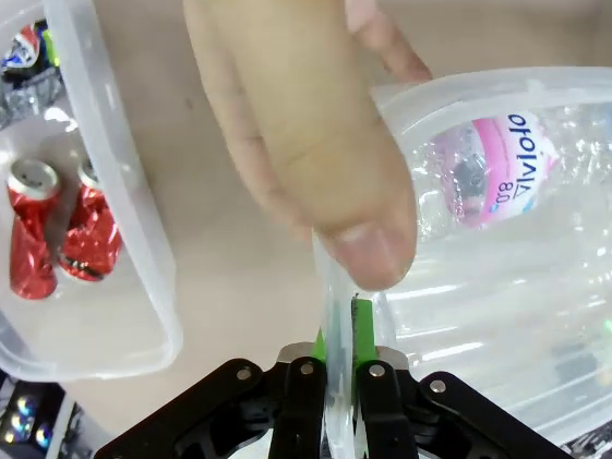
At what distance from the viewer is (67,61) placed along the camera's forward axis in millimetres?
165

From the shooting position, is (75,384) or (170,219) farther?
(75,384)

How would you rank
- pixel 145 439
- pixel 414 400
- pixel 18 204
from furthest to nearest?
pixel 18 204
pixel 414 400
pixel 145 439

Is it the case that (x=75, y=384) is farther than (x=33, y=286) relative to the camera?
Yes

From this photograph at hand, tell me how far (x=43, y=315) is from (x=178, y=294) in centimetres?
18.1

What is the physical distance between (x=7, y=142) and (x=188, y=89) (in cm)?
18.1

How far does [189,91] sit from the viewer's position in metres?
0.276

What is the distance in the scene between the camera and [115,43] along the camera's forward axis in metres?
0.250

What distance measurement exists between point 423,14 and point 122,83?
0.233 metres

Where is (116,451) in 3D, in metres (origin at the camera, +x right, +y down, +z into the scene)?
(-0.045, 0.052, 0.075)

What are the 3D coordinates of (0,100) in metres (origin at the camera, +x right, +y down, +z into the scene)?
(-0.240, -0.100, 0.231)

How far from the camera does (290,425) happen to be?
86 millimetres

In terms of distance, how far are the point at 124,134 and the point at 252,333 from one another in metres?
0.235

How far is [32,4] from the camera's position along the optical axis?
22.1 cm

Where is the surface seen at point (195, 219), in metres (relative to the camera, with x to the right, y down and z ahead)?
(-0.095, -0.008, 0.332)

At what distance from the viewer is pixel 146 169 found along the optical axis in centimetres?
30.6

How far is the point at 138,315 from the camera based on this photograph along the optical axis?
383 millimetres

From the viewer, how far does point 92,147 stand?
7.48 inches

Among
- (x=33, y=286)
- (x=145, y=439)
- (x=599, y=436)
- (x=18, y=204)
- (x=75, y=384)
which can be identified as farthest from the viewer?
(x=599, y=436)

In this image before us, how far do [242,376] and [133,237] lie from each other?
0.506ft

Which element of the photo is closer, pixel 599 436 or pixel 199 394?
pixel 199 394

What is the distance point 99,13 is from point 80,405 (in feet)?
1.646

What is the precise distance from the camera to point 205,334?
402 millimetres
